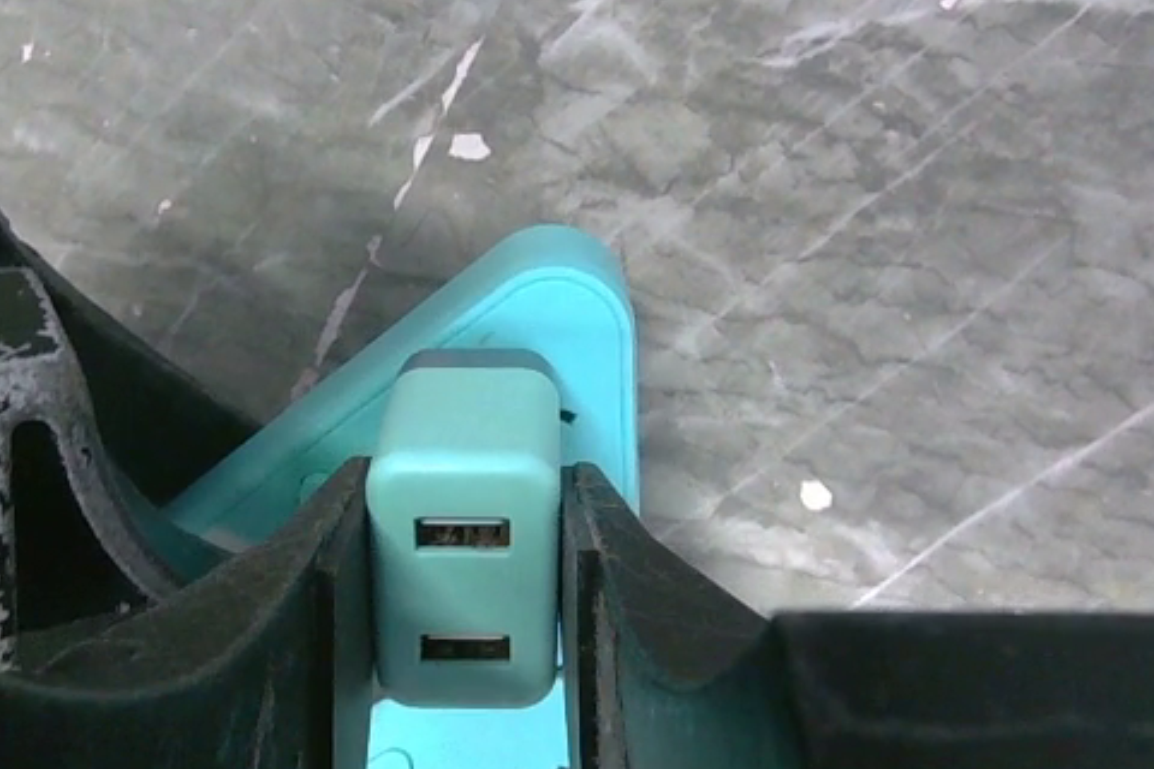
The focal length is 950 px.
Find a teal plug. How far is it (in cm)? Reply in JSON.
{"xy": [467, 520], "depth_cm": 12.4}
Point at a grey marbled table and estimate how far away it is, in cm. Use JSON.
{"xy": [878, 159], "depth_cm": 20.3}
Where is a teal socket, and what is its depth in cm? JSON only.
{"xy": [580, 313], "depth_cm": 16.0}
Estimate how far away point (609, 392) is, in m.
0.165
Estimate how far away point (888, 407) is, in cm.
21.3
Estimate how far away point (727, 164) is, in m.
0.206
